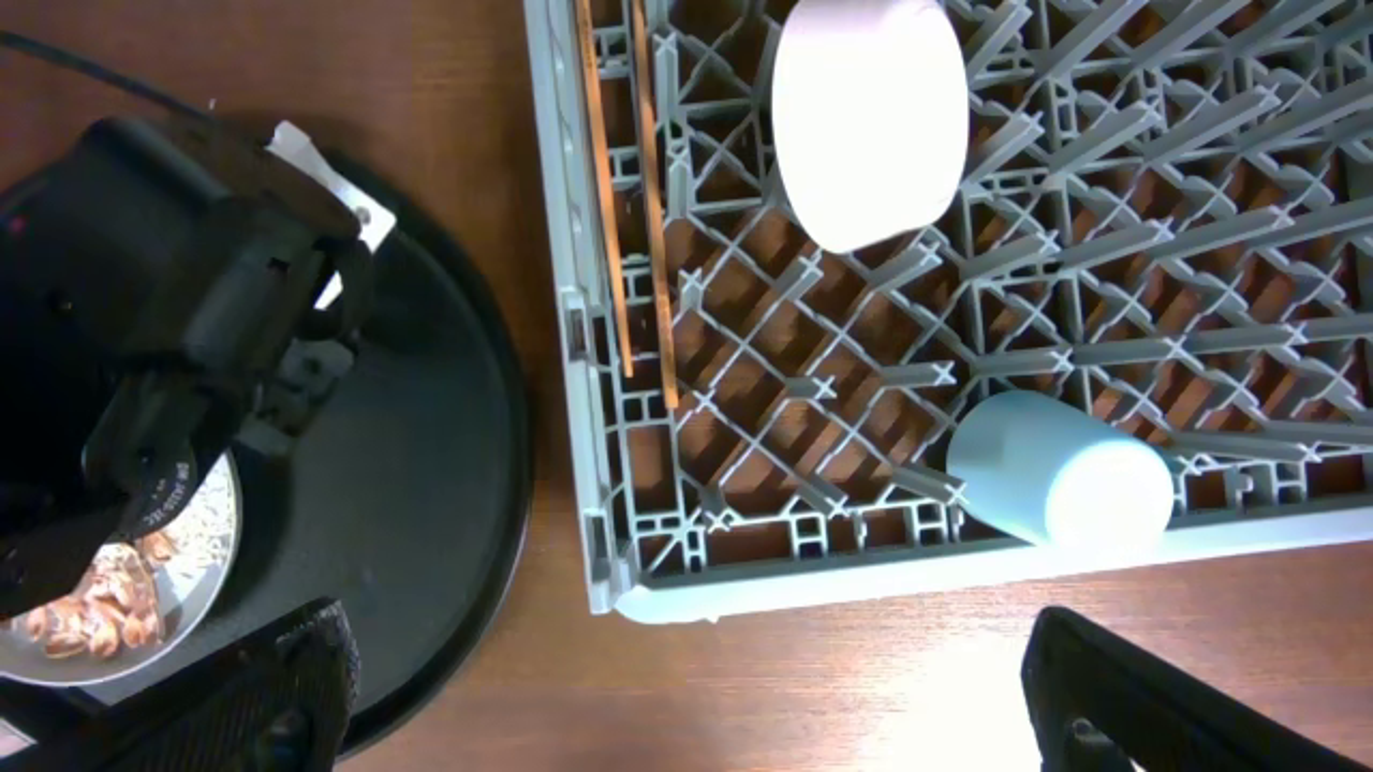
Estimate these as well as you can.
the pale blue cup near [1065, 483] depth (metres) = 0.297
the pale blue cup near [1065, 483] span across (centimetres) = 6.3
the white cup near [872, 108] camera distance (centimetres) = 29.8
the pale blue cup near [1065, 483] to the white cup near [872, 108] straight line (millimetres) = 181
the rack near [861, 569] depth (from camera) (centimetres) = 37.7
